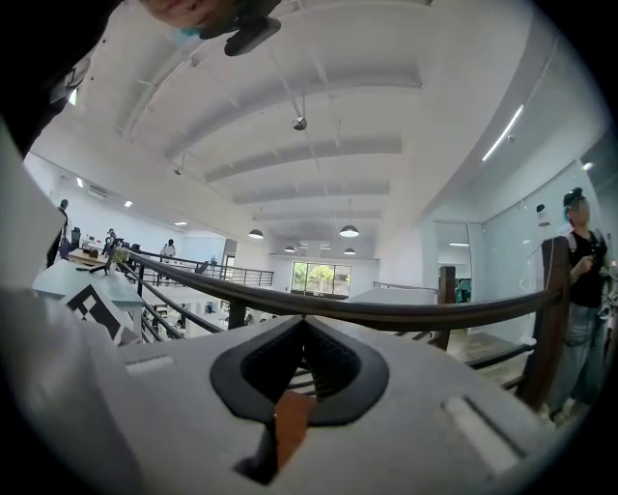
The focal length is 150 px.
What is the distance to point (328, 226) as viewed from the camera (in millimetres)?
5696

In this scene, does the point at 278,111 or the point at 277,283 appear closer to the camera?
the point at 278,111

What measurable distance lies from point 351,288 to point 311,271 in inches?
72.78

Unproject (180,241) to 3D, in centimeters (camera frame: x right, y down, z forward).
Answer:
(-456.6, -11.6, 428.8)

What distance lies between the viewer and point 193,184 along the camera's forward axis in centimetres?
359.2

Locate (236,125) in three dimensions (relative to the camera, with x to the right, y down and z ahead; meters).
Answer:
(-1.322, -2.239, 2.121)

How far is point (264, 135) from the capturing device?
2.57m

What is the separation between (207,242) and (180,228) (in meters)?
1.17

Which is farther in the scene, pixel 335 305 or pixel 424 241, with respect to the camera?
pixel 424 241

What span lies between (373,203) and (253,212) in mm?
4366

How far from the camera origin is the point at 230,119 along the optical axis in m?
2.00

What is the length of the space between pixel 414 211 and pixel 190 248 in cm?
648.3

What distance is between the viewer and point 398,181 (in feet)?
10.06

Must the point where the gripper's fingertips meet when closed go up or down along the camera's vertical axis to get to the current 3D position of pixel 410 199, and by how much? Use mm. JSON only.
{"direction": "up", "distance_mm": 934}

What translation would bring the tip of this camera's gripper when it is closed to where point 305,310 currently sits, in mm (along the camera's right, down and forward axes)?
(4, 159, 334)

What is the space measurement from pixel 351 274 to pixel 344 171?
4167mm

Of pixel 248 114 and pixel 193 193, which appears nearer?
pixel 248 114

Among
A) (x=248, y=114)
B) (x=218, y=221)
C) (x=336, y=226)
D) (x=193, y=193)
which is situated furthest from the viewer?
(x=336, y=226)

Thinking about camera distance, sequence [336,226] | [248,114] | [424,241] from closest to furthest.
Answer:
[248,114]
[424,241]
[336,226]

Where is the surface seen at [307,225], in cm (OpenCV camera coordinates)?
(3.8, -75.1, 579.9)

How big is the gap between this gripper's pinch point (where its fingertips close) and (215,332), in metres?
0.70

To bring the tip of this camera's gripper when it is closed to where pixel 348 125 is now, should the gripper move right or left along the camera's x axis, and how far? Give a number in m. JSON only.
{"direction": "right", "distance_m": 0.785}

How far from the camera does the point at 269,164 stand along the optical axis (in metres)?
3.22

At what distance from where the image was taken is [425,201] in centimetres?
185.9

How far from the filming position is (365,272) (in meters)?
5.87

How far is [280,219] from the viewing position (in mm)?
5403

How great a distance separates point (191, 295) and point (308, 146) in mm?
4997
